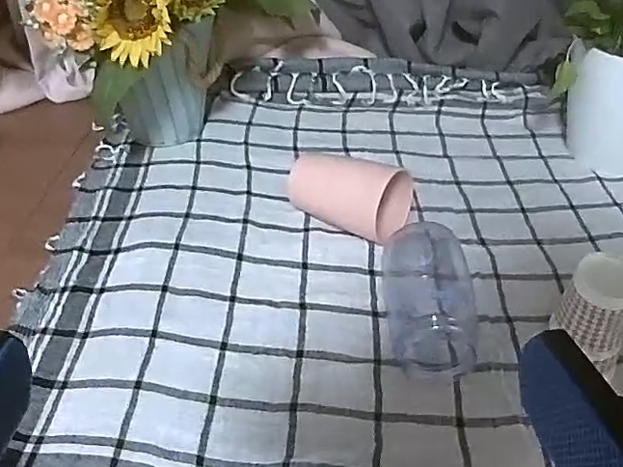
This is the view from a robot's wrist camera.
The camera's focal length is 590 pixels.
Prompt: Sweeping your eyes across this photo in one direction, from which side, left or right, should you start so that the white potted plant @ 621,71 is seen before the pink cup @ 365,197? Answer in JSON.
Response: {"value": "right"}

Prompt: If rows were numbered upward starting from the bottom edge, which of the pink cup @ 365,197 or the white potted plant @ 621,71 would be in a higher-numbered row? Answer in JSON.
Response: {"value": "the white potted plant"}

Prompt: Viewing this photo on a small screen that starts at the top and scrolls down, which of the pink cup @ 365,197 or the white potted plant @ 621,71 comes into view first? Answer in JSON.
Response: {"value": "the white potted plant"}

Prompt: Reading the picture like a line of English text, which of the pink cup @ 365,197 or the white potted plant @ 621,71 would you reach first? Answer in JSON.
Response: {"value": "the pink cup"}

